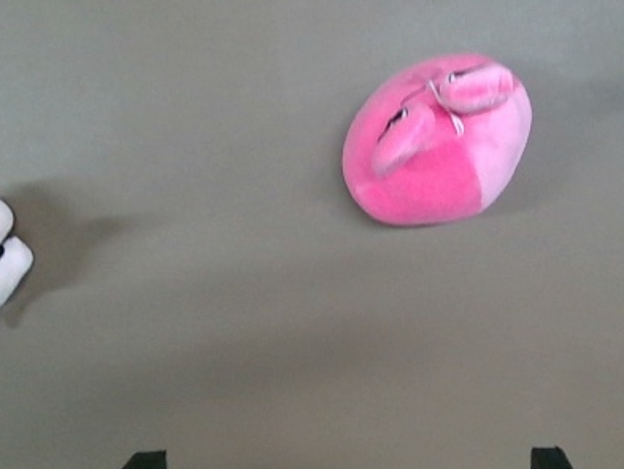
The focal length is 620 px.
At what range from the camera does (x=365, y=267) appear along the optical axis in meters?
0.679

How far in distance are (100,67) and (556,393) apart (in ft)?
2.020

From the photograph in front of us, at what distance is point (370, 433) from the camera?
0.710 meters

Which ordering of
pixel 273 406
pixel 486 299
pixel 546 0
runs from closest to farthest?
pixel 546 0 → pixel 486 299 → pixel 273 406

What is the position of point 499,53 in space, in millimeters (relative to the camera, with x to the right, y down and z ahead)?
(195, -189, 619)

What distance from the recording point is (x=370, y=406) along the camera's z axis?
704 mm

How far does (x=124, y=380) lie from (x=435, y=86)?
0.497m

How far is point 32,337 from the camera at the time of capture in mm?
750

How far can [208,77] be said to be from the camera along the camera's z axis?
0.670 m

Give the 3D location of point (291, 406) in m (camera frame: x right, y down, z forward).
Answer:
(-0.022, 0.198, 0.719)

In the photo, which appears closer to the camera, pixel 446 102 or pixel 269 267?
pixel 446 102

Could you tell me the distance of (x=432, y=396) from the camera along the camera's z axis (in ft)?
2.268

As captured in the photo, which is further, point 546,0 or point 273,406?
point 273,406

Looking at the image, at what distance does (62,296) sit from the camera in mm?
736

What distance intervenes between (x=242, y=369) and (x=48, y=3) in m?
0.445

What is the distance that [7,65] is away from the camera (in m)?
0.700

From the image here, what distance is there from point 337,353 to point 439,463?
178 mm

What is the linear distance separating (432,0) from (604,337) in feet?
1.347

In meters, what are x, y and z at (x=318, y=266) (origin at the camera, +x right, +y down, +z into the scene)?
(0.009, 0.035, 0.687)

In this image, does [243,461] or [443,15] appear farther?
[243,461]

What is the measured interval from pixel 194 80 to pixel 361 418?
419 mm

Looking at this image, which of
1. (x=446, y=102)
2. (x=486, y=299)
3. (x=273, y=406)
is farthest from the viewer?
(x=273, y=406)

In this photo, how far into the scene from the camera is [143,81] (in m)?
0.681
